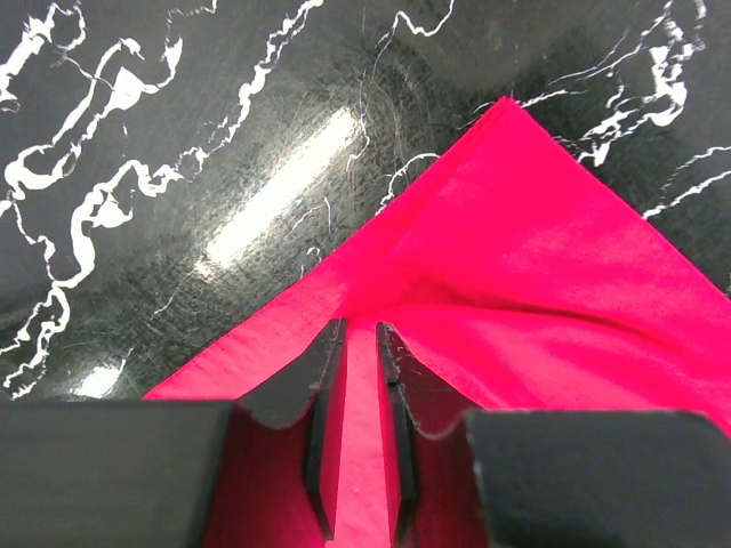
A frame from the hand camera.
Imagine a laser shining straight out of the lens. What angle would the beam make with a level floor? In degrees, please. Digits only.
73
